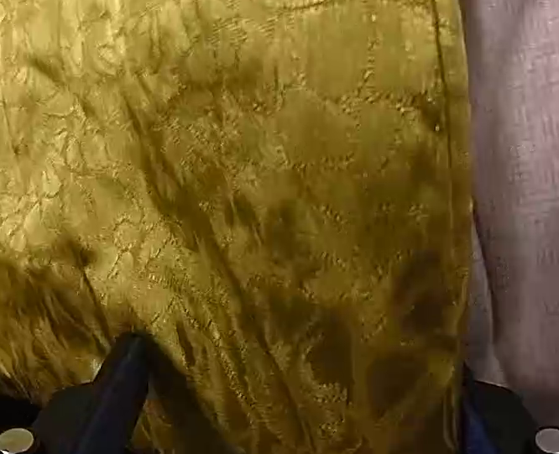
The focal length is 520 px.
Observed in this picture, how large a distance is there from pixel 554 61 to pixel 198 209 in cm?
7.7

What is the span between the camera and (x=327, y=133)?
90 mm

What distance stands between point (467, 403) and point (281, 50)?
7.3 centimetres

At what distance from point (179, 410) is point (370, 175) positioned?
8.0 centimetres

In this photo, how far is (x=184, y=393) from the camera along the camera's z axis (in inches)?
4.87

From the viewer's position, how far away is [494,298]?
0.325ft

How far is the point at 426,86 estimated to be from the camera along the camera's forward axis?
8.0 centimetres

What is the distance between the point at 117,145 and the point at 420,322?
0.080 m

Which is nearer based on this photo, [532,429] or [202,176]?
[532,429]

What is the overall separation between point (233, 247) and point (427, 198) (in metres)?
0.042

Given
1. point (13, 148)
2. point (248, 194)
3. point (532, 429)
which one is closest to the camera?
point (532, 429)

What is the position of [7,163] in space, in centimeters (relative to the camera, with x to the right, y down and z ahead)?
(-8.5, -1.9, 14.5)

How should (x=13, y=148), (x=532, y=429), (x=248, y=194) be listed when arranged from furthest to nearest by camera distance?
(x=13, y=148)
(x=248, y=194)
(x=532, y=429)

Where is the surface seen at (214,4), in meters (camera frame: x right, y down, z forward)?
(-0.013, -0.045, 0.097)

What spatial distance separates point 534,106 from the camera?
0.084 m

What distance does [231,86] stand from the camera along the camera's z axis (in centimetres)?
9.9

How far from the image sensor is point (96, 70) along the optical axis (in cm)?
11.8

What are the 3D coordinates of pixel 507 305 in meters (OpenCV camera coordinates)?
(0.047, 0.016, 0.098)

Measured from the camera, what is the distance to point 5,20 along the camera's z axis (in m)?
0.136

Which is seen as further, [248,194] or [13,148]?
[13,148]

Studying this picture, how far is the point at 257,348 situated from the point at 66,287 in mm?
66

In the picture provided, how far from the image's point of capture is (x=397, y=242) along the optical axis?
8.8 cm

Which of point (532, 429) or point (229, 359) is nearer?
point (532, 429)
